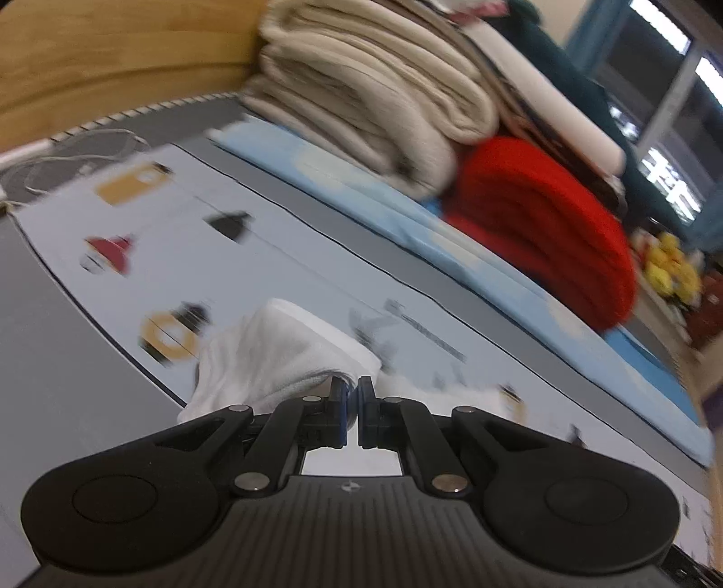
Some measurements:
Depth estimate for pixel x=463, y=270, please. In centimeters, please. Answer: Estimated at 55.5 centimeters.
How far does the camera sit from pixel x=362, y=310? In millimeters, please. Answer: I'd say 420 millimeters.
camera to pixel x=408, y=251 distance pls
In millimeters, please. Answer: Approximately 562 millimeters.
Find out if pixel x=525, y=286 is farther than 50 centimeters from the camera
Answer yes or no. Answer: yes
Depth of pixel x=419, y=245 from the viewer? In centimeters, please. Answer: Roughly 55.5 centimeters from the viewpoint.
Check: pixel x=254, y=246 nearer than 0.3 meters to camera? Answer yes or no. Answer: no
